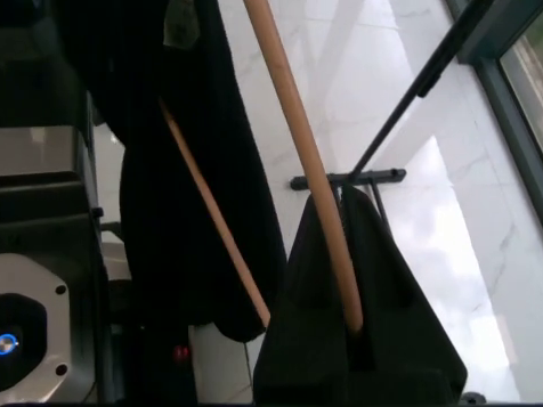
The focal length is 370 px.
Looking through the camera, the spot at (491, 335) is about 41.4 in away.
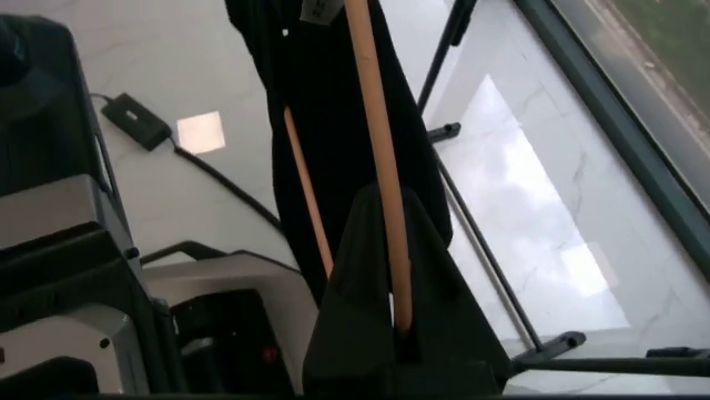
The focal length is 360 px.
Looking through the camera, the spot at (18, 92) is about 13.6 in away.
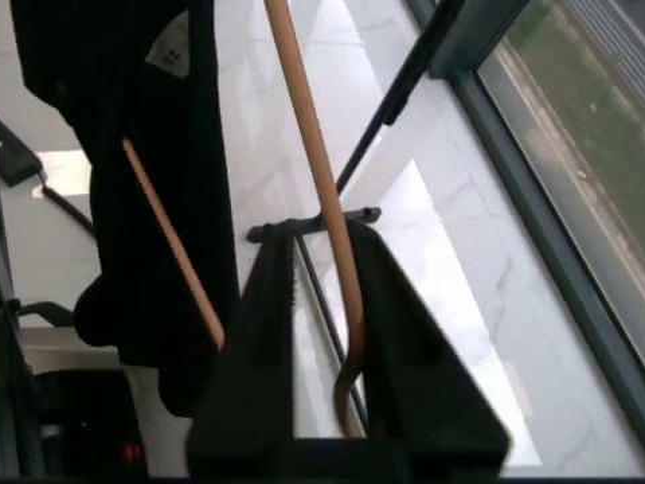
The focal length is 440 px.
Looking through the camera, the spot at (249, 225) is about 47.7 in away.
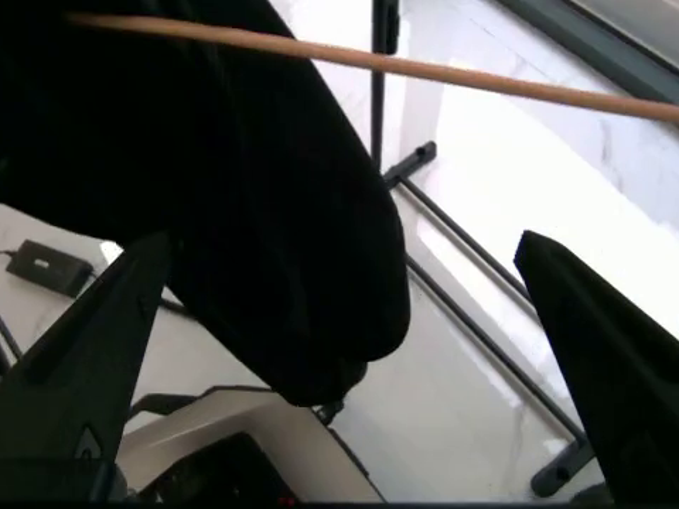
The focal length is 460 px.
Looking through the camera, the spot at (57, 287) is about 42.7 in away.
